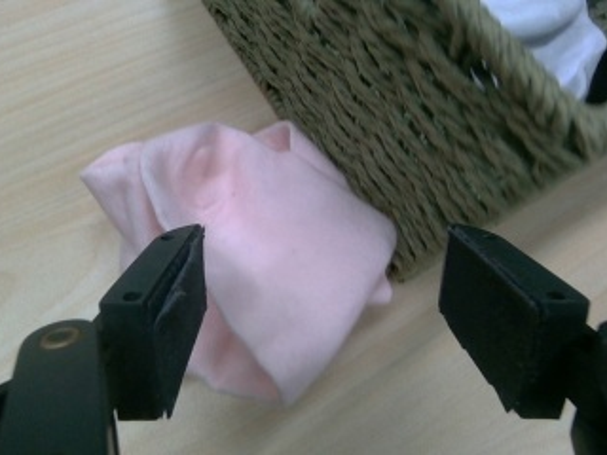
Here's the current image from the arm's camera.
Is it the surface at (562, 266) or the surface at (554, 160) that's farther from the camera? The surface at (562, 266)
Depth order question: does the surface at (575, 143) come after the surface at (82, 243) going away from the camera? No
how far apart the surface at (141, 336) and the surface at (82, 243)
Roughly is fine. 5 inches
camera to the surface at (141, 336) distance pls
Roughly is fine. 3 inches
